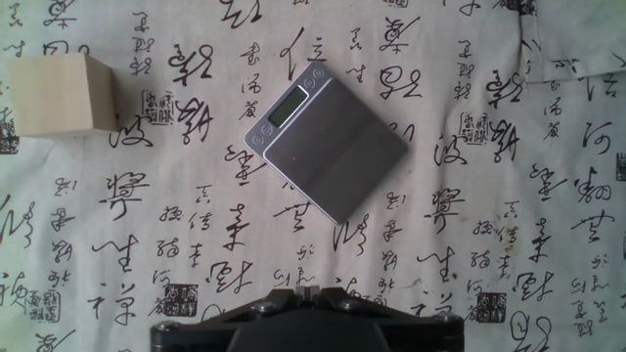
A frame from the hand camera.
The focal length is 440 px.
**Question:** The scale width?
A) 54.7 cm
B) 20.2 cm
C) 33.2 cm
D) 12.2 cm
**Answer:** D)

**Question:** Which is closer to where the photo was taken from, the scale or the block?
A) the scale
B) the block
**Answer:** B)

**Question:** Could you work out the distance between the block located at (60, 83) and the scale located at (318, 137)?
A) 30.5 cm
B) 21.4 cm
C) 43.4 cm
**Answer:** B)

